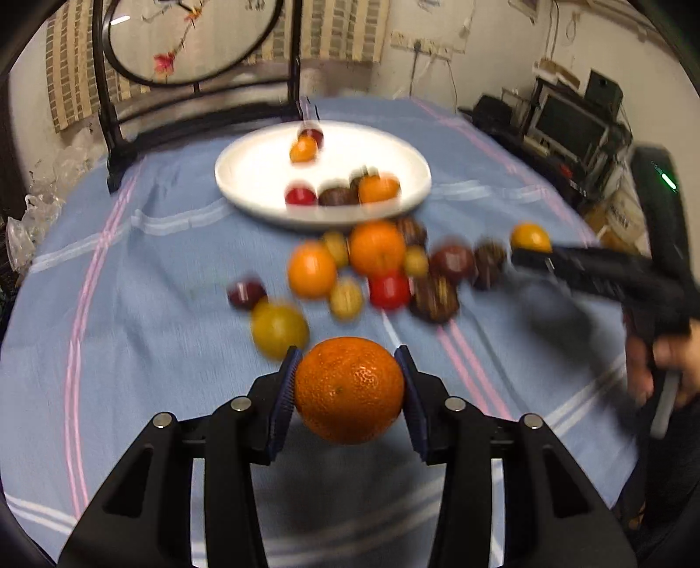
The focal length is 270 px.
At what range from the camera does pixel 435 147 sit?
0.428 metres

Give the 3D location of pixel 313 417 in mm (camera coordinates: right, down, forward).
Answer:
(-12, 46, 87)

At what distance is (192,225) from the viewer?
0.800 ft

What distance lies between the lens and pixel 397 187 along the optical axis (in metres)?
0.243

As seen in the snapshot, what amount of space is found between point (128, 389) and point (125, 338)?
0.131 feet

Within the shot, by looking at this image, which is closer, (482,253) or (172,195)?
(482,253)

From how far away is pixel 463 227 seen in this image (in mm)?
275

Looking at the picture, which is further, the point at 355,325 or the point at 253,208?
the point at 253,208

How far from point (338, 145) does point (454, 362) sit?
337 mm

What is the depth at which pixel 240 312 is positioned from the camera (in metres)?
0.187

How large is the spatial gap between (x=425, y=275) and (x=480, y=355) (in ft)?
0.253

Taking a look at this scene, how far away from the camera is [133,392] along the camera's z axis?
0.436 feet

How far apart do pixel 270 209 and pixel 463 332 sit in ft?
0.612

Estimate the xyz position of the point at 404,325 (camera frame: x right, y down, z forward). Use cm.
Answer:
(4.2, 2.8, 19.5)

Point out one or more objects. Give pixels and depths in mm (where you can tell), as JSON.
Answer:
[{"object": "round painted panel", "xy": [192, 39]}, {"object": "red tomato", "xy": [389, 289], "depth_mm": 190}, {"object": "yellow-green fruit", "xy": [278, 327], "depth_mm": 151}, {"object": "white oval plate", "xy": [258, 171], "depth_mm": 305}]

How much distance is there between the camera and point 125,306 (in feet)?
0.546

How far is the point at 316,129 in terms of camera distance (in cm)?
33.1
